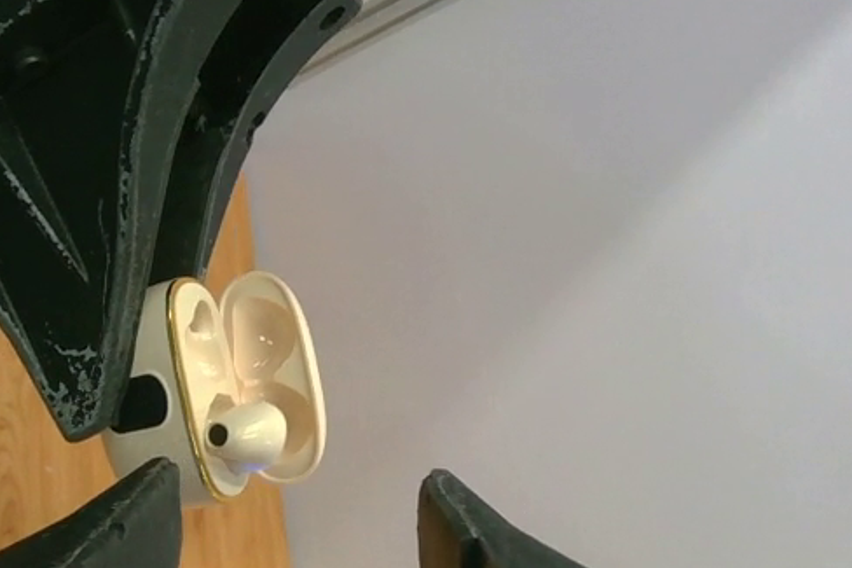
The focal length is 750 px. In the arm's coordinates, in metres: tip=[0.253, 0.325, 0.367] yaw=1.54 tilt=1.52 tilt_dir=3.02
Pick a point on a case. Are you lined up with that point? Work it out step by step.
Case: at (182, 402)
Going straight down, the gripper lands: left of the image
Error right in the image ≈ -0.009 m (as if seen from straight overhead; perspective puts the point's pixel right of the landing spot)
Error up in the image ≈ 0.022 m
Image right, in the arm's axes = (cos(yaw), sin(yaw)) = (cos(1.54), sin(1.54)) = (0.031, 1.000)
Image up, in the arm's axes = (-sin(yaw), cos(yaw)) = (-1.000, 0.031)
Move = error right × image right + error up × image up = -0.009 × (0.031, 1.000) + 0.022 × (-1.000, 0.031) = (-0.022, -0.008) m
Goal = tip + move = (0.253, 0.325) + (-0.022, -0.008) = (0.231, 0.317) m
Distance to move = √((-0.022)² + (-0.008)²) = 0.023 m
Lined up (within 0.02 m)? 0.023 ≥ 0.02, so no
